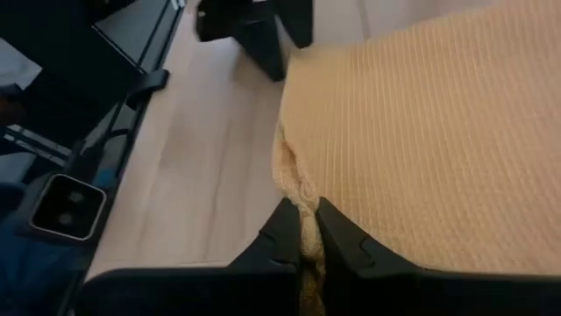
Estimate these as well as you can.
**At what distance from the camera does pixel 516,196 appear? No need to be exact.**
118 mm

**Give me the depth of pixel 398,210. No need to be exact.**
134 mm

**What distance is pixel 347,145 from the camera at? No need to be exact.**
160 mm

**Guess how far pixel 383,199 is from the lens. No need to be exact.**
139 mm

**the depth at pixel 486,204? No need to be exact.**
121 mm

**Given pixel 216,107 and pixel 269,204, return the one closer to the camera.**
pixel 269,204

